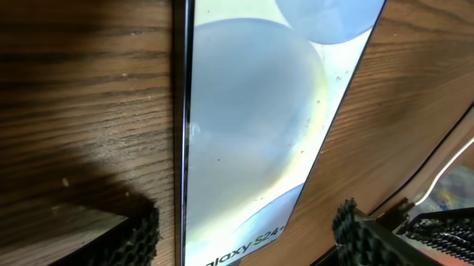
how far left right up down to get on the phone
The horizontal and vertical correction to target the phone is 1.0 cm to the right and 6.2 cm up.

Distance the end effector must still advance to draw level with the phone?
To be level with the phone, the gripper must still advance 0.7 cm.

